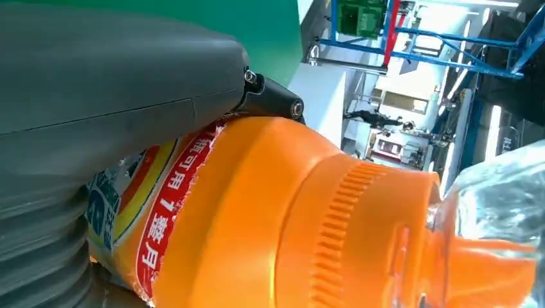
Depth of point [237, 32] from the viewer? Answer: 50.5 centimeters, roughly.
